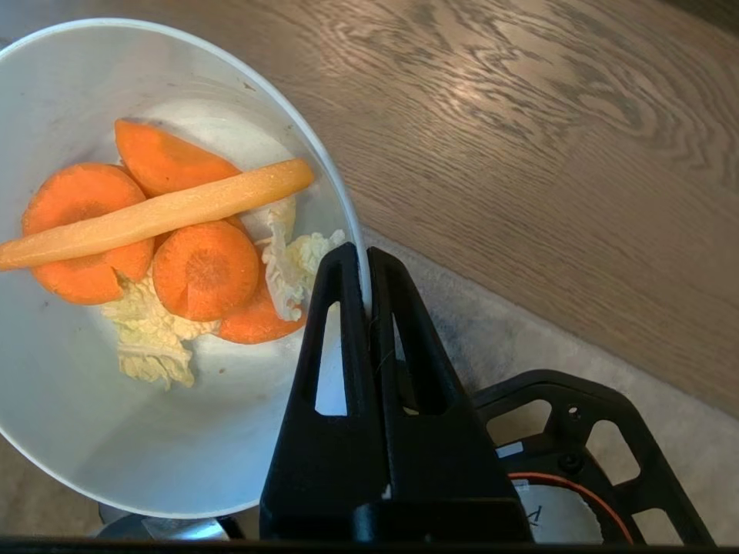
(1) The spot at pixel (5, 98) vs the spot at pixel (21, 342): is the first one farther from the camera?
Solution: nope
(2) Range to the spot at pixel (691, 247)?
Solution: Roughly 73.9 cm.
(3) Does the spot at pixel (464, 110) lie beyond 170 cm of the camera?
Solution: nope
(4) What's the z-distance of the spot at pixel (463, 156) from the camera?
Solution: It's 73.5 cm away.
(5) Who is nearer to the camera, the spot at pixel (50, 378) or the spot at pixel (497, 144)?
Solution: The spot at pixel (50, 378) is nearer.
(6) Estimate how far the spot at pixel (5, 98) lies from the spot at pixel (50, 378) in the physical scene.
Solution: I'd say 7.9 cm.
(7) How far is the spot at pixel (463, 156) from the spot at pixel (464, 110)?
Solution: Approximately 6.4 cm.
